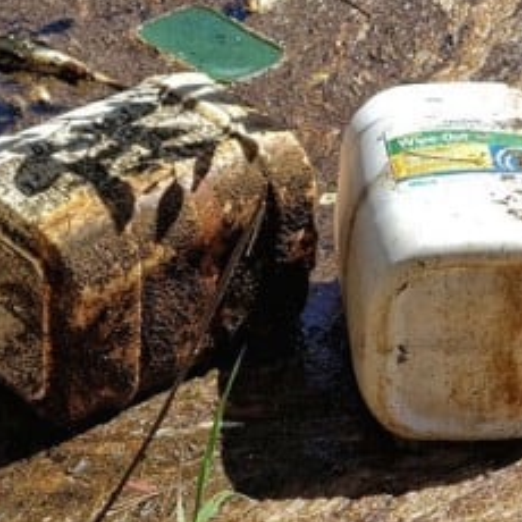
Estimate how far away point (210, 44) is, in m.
4.281
